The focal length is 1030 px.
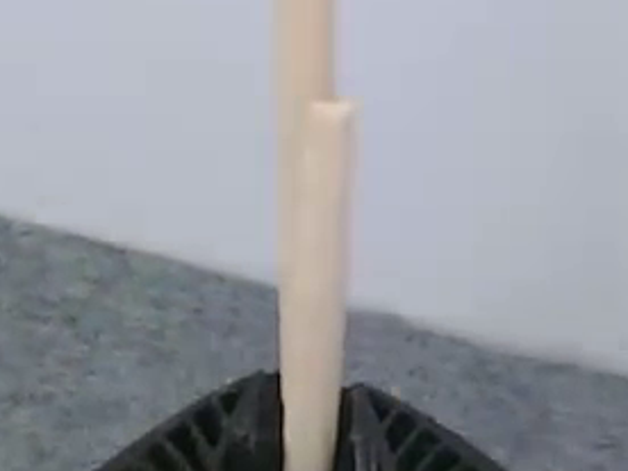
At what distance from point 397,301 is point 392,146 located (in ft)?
0.253

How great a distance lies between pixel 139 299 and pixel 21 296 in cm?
4.5

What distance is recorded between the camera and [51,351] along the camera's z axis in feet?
1.293

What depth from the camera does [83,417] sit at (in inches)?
14.78

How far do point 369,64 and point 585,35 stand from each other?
0.248ft

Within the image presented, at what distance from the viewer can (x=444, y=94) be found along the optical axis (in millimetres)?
366

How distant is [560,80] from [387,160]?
7.3 cm

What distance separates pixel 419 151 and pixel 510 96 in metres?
0.042

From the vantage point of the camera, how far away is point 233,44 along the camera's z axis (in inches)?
14.71

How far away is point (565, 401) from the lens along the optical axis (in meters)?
0.409

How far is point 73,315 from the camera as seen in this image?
0.408 meters

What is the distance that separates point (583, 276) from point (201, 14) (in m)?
0.178

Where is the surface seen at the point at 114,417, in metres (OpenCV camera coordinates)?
(-0.071, 0.065, 0.377)

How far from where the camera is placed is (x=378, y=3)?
351mm

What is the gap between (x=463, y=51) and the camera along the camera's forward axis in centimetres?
35.4

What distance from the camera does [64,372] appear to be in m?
0.389

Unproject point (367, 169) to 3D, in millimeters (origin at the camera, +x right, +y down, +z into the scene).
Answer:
(21, -25, 394)

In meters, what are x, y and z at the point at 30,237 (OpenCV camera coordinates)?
(-0.117, 0.001, 0.433)
